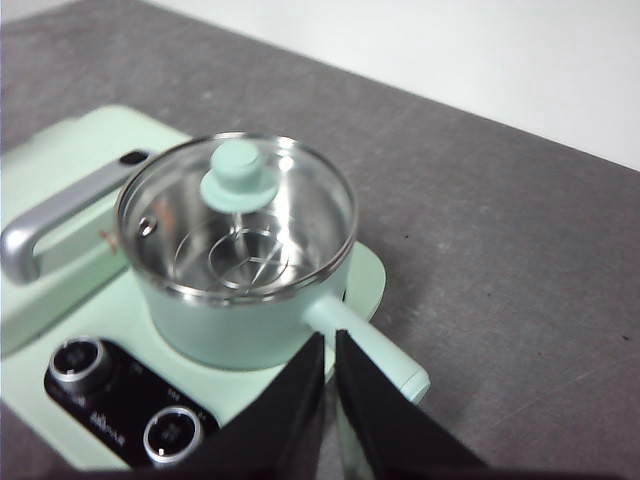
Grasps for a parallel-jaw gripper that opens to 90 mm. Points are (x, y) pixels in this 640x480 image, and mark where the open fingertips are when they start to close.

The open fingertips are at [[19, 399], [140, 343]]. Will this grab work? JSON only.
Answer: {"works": false, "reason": "blocked"}

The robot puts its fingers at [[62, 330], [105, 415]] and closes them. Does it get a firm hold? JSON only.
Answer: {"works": true}

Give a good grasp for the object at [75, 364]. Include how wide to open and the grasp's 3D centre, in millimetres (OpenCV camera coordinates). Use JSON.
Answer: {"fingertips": [[61, 336], [109, 404]], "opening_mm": 67, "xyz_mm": [-162, 87, 302]}

